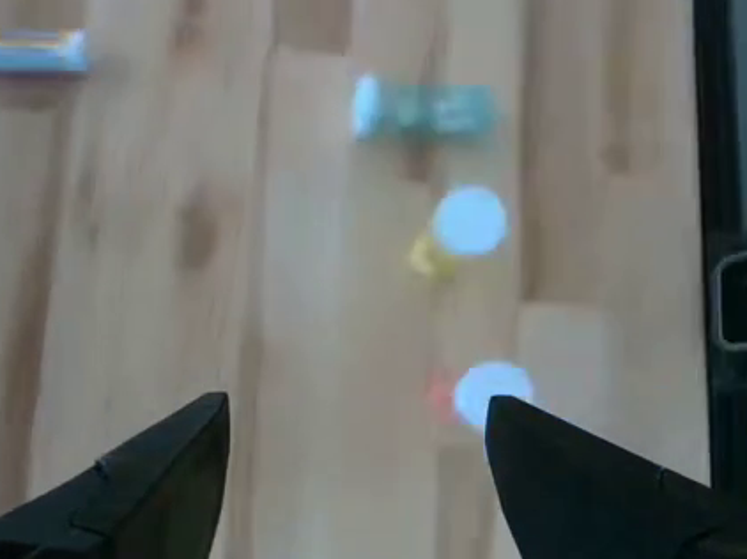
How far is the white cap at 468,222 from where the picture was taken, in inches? 8.5 inches
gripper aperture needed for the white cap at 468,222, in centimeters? 2.8 centimeters
